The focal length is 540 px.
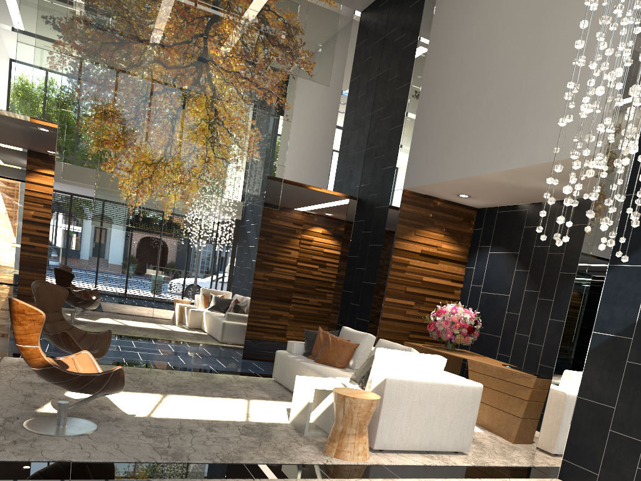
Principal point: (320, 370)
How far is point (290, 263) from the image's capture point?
11479 mm

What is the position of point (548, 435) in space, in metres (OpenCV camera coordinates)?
(2.04, 0.59, 4.84)

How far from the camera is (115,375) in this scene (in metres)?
3.83

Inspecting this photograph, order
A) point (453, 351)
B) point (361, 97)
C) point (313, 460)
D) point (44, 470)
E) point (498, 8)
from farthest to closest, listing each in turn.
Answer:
point (361, 97)
point (453, 351)
point (498, 8)
point (313, 460)
point (44, 470)

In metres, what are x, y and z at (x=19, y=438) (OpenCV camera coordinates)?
(-2.00, 0.46, 3.59)

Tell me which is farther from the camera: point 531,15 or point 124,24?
point 124,24

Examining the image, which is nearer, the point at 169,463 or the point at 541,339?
the point at 169,463

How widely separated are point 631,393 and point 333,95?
6.29 metres

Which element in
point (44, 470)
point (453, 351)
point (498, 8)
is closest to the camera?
point (44, 470)

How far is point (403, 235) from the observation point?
7.55 metres

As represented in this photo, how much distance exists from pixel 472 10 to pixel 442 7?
75cm

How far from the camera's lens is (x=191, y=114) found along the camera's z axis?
6.59 m

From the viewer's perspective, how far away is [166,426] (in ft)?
14.3

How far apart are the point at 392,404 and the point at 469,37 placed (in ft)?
15.5

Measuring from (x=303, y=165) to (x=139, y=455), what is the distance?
5944 millimetres

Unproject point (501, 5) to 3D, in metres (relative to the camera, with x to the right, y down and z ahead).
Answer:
(1.97, -3.99, 5.90)

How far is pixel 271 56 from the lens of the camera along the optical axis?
22.4ft

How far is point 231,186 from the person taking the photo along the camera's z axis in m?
6.96

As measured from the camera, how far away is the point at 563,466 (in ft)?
15.3

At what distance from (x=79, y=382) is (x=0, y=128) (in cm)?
610

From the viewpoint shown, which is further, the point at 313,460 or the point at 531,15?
the point at 531,15

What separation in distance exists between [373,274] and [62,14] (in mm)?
4838

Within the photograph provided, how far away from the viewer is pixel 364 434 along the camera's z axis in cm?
432
